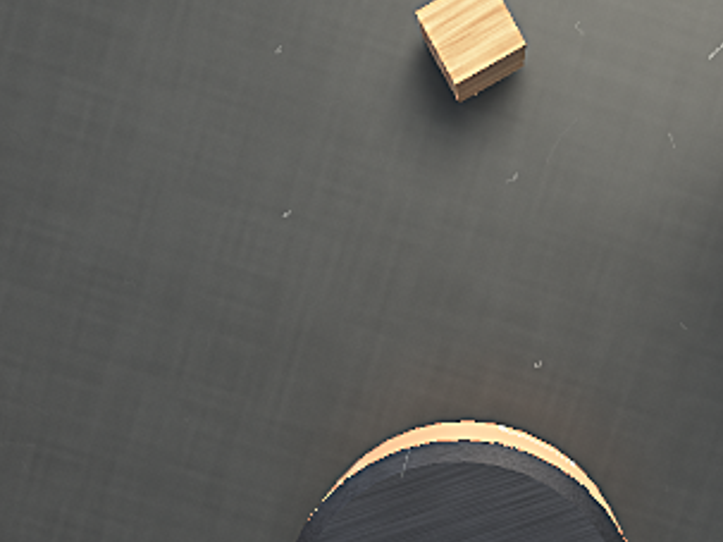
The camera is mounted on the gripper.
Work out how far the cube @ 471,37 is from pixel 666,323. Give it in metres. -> 0.087 m.
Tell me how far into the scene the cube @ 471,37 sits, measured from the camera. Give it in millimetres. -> 196 mm.
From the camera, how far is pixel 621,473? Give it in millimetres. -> 206 mm.
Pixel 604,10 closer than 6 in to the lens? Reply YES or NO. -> NO.
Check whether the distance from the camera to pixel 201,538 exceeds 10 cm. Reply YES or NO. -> YES.
